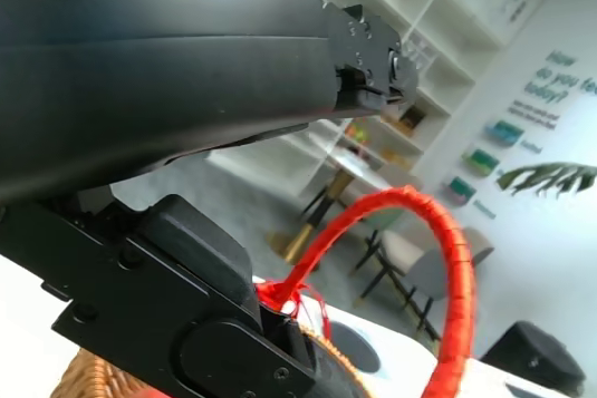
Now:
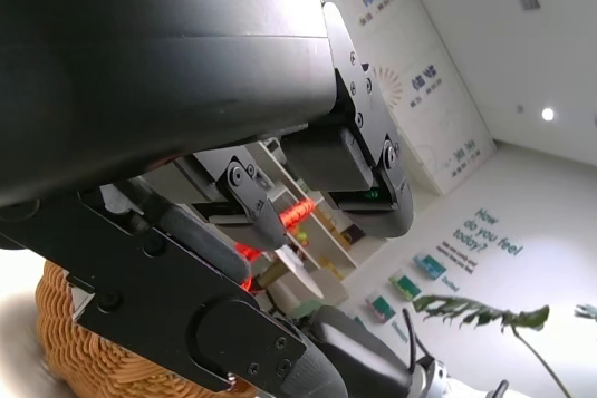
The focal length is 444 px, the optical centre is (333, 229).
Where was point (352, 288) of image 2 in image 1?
[423, 175]
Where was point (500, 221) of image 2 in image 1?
[579, 59]
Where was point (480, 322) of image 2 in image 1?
[581, 187]
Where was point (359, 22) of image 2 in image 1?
out of view
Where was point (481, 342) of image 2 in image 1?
[582, 206]
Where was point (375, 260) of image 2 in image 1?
[442, 140]
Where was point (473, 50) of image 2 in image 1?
out of view
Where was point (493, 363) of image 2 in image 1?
[596, 222]
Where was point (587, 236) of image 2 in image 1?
out of view
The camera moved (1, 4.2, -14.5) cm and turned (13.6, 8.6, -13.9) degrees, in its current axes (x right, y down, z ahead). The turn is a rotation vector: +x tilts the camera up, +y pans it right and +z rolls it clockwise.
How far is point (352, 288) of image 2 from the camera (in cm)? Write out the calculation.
Same point in image 1: (423, 175)
Lens distortion: small
Without the rotation = (423, 175) rotated by (-13.6, -8.6, 13.9) degrees = (353, 295)
Disparity in y = 295 − 288 = 7 px, too small to triangulate
Estimated depth ≈ 400.6 cm
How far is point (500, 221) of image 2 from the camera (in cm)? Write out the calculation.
Same point in image 1: (579, 59)
Lens distortion: small
Without the rotation = (579, 59) rotated by (-13.6, -8.6, 13.9) degrees = (507, 227)
Disparity in x = 507 − 500 = 7 px, too small to triangulate
Estimated depth ≈ 340.9 cm
